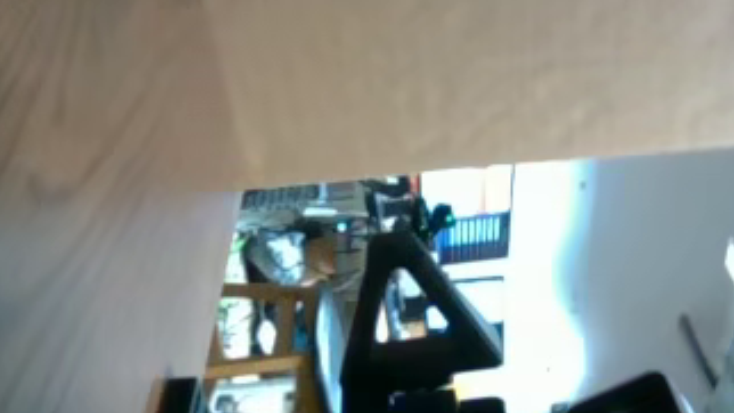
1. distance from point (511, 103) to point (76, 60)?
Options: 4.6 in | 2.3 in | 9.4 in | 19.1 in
19.1 in
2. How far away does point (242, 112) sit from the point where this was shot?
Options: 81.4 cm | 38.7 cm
81.4 cm
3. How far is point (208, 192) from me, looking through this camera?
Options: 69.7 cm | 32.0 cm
69.7 cm
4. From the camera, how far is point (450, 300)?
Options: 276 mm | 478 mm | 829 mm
276 mm
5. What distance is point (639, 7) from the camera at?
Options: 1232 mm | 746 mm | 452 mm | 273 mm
746 mm
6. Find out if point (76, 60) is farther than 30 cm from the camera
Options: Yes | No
Yes
